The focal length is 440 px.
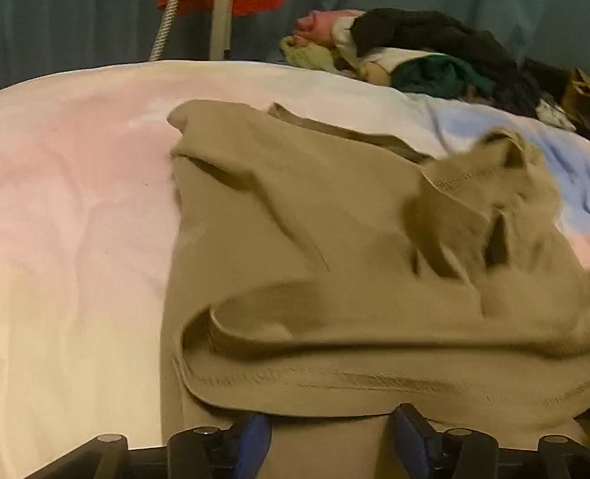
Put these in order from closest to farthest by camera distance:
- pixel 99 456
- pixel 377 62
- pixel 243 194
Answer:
1. pixel 99 456
2. pixel 243 194
3. pixel 377 62

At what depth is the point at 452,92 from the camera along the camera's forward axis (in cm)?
112.9

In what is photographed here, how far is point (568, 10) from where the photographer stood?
4.199ft

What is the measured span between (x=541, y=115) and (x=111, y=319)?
1348mm

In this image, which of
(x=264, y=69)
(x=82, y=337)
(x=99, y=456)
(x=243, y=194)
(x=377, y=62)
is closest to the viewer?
(x=99, y=456)

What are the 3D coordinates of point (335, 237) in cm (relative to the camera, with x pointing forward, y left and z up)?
(20.8, -1.9, 0.1)

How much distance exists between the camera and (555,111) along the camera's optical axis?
1190 mm

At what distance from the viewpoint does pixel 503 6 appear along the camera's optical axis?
1.301 m

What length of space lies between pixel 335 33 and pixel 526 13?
762mm

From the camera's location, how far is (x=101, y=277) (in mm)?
218

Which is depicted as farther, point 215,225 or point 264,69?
point 264,69

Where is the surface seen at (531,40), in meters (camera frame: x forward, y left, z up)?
(1.374, -0.864, 0.796)

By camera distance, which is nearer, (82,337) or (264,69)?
(82,337)

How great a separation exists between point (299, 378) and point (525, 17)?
1.687 metres

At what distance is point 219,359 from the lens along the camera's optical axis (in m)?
0.156

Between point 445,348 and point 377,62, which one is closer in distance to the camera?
point 445,348

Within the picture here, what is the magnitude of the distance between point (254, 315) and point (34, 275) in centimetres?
14.0

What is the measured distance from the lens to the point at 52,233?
0.247 metres

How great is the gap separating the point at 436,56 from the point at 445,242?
40.85 inches

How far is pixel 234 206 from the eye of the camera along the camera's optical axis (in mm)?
229

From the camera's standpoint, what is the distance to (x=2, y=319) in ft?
0.613

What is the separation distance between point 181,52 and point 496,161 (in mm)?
1230

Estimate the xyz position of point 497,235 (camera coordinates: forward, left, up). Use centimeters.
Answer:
(22.0, -10.9, 0.5)
